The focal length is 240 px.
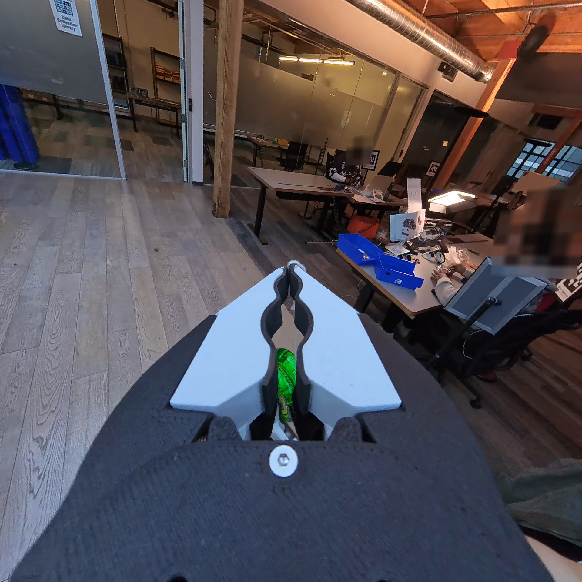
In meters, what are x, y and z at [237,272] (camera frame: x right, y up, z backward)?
(-0.544, 0.187, -2.485)

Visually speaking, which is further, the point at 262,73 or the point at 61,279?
the point at 262,73

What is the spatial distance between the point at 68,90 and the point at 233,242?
104.82 inches

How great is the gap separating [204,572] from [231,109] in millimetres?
3373

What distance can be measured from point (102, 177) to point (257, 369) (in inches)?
188.66

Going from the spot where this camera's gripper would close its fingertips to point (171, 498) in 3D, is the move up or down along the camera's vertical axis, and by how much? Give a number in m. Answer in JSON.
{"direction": "down", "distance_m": 0.053}

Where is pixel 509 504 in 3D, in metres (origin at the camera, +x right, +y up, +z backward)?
(0.767, -0.750, -0.856)

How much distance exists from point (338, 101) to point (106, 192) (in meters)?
4.183

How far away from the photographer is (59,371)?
4.496 feet

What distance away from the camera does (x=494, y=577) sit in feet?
0.120

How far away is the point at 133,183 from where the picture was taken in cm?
367.9

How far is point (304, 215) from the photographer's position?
4.287 metres

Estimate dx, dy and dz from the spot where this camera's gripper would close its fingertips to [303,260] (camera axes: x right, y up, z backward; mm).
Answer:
(160, 358, -2863)

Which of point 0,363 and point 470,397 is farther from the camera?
point 470,397

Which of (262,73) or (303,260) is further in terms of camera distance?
(262,73)

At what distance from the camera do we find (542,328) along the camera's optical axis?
125.0cm

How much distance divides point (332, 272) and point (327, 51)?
3788 mm

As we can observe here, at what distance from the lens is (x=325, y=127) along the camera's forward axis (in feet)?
15.427

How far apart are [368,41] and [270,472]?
600.4cm

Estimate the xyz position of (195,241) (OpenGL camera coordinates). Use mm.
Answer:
(-1088, 558, -2768)

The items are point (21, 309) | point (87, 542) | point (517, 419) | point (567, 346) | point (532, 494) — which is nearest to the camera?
point (87, 542)

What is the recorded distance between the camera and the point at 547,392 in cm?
216.3

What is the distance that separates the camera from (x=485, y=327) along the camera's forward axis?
1.175 meters

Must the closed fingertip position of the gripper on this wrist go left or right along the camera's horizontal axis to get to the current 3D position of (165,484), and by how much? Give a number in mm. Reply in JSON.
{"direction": "left", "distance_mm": 24}

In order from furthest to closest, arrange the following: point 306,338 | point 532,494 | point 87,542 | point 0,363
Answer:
point 0,363, point 532,494, point 306,338, point 87,542

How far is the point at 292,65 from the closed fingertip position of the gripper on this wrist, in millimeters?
5118

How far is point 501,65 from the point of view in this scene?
166.81 inches
